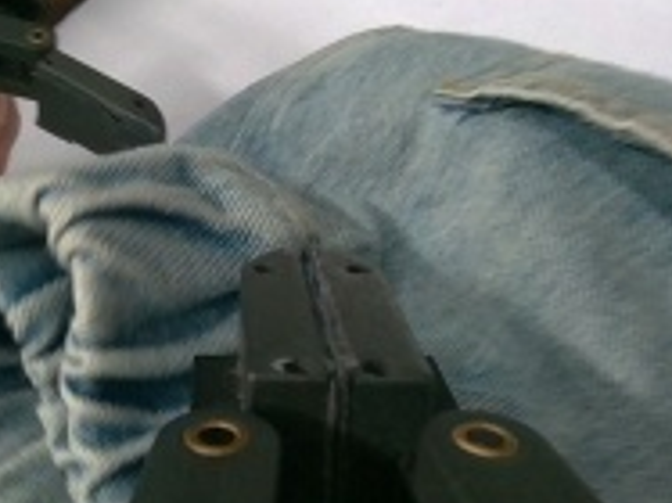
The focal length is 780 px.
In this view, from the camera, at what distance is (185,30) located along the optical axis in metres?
0.32

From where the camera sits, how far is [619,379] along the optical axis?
0.15 metres

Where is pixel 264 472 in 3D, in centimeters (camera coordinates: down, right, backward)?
(1.8, -0.6, -6.5)

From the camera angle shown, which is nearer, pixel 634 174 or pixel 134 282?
pixel 134 282

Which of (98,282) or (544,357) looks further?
(544,357)

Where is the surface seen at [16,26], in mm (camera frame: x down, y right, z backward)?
(-60, -85, -198)

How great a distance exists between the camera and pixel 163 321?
0.13 m

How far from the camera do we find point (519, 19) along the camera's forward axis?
0.24 m

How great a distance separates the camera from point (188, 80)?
29.8 cm

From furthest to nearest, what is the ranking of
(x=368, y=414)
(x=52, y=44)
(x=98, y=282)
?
(x=52, y=44) → (x=98, y=282) → (x=368, y=414)

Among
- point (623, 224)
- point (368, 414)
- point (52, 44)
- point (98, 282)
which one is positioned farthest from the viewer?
point (52, 44)

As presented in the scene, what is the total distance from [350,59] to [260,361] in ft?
0.47

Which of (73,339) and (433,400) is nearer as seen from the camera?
(433,400)

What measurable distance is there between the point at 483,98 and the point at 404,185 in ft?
0.09

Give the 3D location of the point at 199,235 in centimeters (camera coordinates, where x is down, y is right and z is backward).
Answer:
(-0.3, -2.4, -13.5)

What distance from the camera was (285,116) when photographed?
207 millimetres

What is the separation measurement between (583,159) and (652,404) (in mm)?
58

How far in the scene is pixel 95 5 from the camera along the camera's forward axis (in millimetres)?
366

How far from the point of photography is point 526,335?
165 millimetres

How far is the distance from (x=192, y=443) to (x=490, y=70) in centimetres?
15.0

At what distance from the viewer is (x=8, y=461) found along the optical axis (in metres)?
0.16

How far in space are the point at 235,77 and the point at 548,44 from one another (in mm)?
111

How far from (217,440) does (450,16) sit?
211mm
